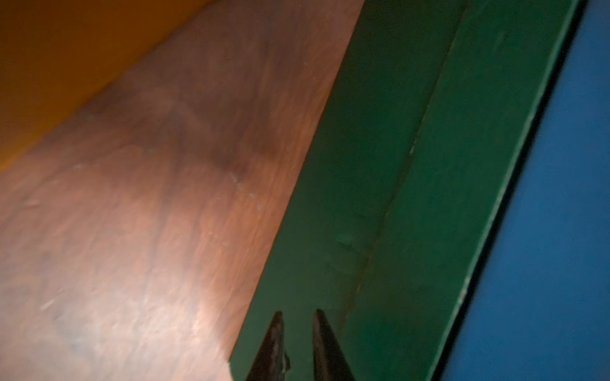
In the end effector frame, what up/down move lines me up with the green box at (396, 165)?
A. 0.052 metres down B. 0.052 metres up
B.
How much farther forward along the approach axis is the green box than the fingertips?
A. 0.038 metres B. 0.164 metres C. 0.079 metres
A.
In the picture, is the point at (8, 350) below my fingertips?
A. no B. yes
B.
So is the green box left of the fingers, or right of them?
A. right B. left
A.
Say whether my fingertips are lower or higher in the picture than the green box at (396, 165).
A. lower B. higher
A.
